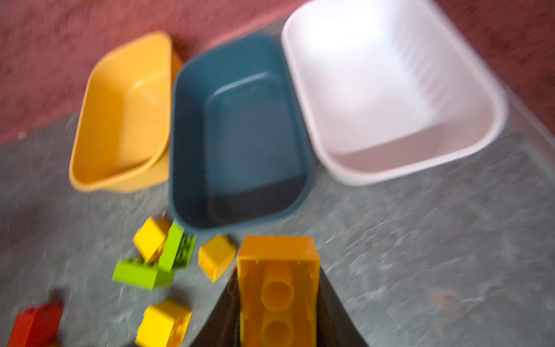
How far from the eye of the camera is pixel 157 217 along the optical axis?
291mm

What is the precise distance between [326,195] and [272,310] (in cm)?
18.5

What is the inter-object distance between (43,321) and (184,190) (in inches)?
10.02

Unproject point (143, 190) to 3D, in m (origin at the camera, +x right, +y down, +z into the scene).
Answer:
(-0.208, 0.034, 0.312)

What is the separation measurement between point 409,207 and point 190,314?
0.28 metres

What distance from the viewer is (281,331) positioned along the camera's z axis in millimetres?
71

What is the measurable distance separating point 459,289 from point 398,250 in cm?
5.6

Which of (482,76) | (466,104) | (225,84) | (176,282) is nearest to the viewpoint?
(482,76)

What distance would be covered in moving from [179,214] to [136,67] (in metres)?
0.32

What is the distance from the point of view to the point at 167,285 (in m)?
0.26

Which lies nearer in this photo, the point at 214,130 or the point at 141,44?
the point at 214,130

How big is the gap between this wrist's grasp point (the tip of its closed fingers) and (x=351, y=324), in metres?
0.04

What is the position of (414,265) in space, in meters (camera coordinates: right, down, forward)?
(0.144, 0.093, 0.199)

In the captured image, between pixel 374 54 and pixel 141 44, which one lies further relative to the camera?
pixel 141 44

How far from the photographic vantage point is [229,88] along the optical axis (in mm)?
330

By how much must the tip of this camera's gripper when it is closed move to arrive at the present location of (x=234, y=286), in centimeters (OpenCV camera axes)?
(-1.5, -0.6, -1.6)

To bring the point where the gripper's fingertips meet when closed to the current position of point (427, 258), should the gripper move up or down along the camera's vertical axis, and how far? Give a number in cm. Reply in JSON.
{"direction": "down", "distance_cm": 3.6}

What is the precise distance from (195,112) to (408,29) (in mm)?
315

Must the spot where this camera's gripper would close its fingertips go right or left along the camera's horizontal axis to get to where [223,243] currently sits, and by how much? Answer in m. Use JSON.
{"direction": "left", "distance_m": 0.060}

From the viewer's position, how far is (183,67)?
0.917 feet

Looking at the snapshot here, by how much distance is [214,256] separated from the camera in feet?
0.73

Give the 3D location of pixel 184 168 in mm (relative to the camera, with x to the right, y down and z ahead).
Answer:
(-117, 0, 255)

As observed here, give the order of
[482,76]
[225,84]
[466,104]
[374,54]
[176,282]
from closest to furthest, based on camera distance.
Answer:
1. [482,76]
2. [466,104]
3. [176,282]
4. [374,54]
5. [225,84]

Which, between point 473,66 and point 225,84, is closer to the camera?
point 473,66

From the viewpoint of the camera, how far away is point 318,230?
0.23m

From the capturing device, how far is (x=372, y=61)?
28.1 centimetres

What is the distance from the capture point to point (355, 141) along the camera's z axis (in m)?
0.25
